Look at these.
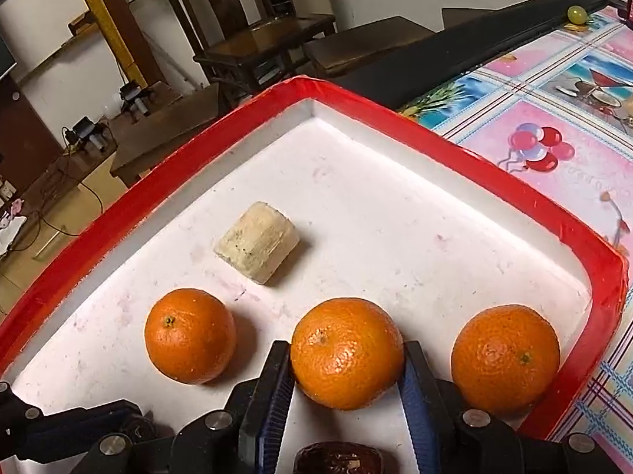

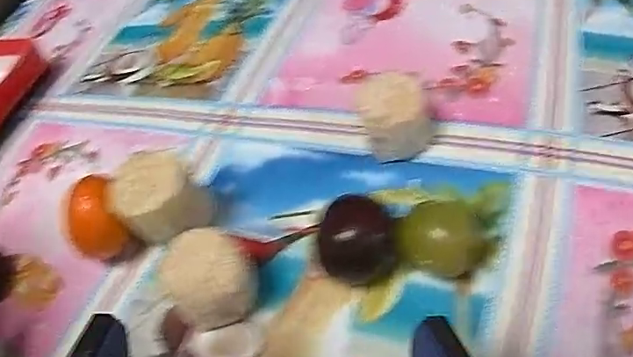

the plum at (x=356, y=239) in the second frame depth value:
165 millimeters.
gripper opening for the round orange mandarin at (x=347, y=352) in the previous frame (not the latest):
35 millimeters.
